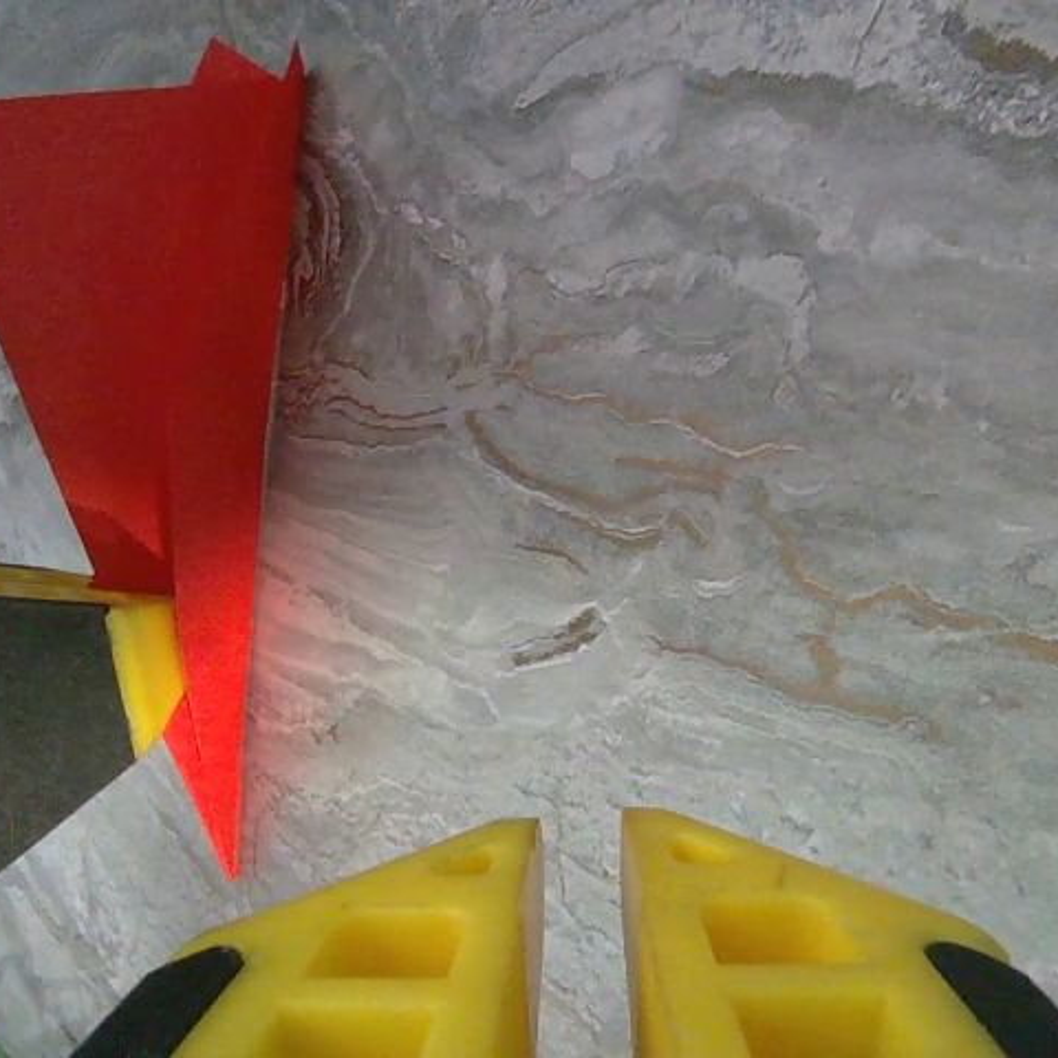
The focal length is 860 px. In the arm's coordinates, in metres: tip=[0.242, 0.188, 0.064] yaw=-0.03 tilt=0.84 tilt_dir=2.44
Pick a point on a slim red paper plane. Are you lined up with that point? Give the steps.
Slim red paper plane: pixel (153, 353)
Spot straight below the gripper: (799, 769)
Offset right in the picture ~ -0.148 m
Offset up in the picture ~ 0.085 m
Picture right, in the arm's axes = (cos(yaw), sin(yaw)) = (cos(-0.03), sin(-0.03)) = (1.000, -0.030)
Picture up, in the arm's axes = (-sin(yaw), cos(yaw)) = (0.030, 1.000)
Move = offset right * picture right + offset up * picture up = -0.148 * (1.000, -0.030) + 0.085 * (0.030, 1.000) = (-0.145, 0.089) m
New position = tip + move = (0.242, 0.188) + (-0.145, 0.089) = (0.097, 0.277) m
Distance to move = sqrt((-0.145)**2 + 0.089**2) = 0.170 m
Lined up (within 0.02 m)? 0.170 >= 0.02, so no
